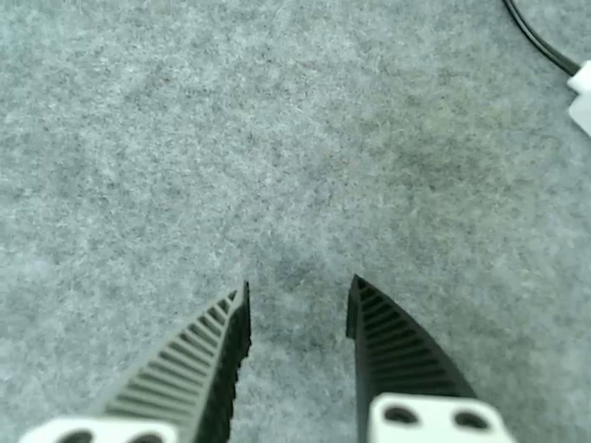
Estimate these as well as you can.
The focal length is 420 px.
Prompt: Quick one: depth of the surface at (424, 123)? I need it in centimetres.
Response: 16.8cm

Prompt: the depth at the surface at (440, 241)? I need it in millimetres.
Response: 163mm

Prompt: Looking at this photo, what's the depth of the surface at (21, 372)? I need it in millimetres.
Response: 144mm

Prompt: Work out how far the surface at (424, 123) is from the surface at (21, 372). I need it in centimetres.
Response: 17.4cm

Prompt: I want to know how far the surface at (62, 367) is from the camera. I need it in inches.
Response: 5.7in

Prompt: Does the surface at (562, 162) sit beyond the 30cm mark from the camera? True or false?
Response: False

